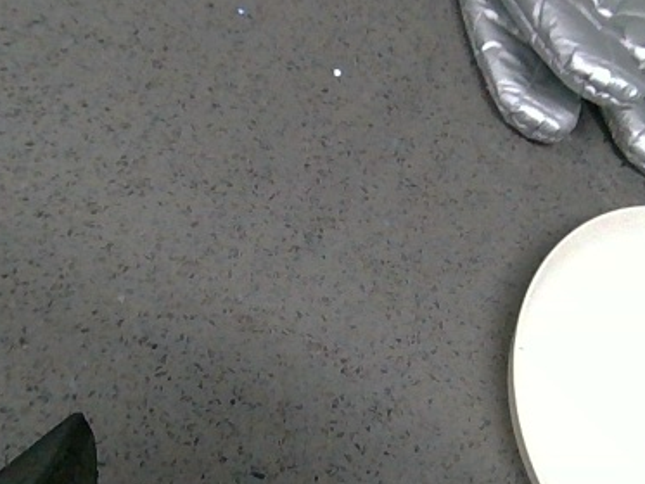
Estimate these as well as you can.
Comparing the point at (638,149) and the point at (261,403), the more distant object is the point at (638,149).
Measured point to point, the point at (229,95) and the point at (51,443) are 25.0 cm apart.
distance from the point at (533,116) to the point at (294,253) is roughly 14.1 cm
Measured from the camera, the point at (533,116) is 34.3 cm away.
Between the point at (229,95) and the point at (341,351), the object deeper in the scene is the point at (229,95).
